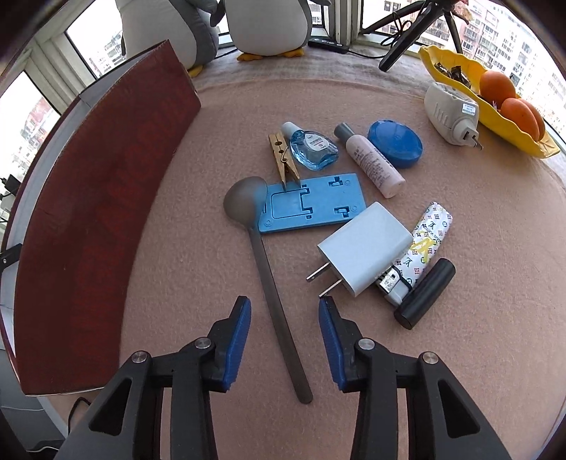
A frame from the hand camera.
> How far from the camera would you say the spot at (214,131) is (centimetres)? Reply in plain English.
The spot at (214,131) appears at a camera distance of 19.1 centimetres.
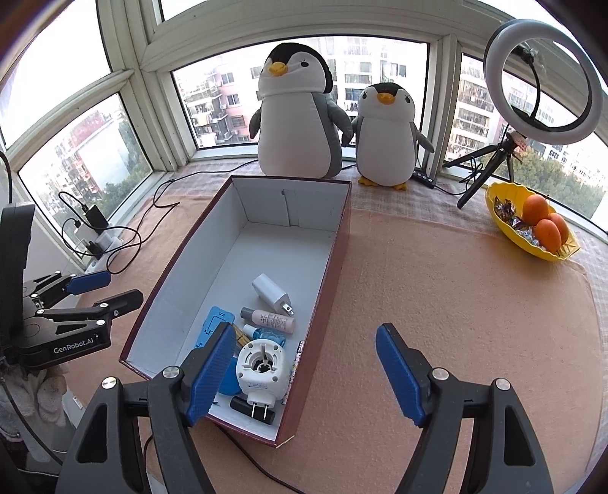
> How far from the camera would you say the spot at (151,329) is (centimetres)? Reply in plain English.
The spot at (151,329) appears at a camera distance of 22.5 centimetres.
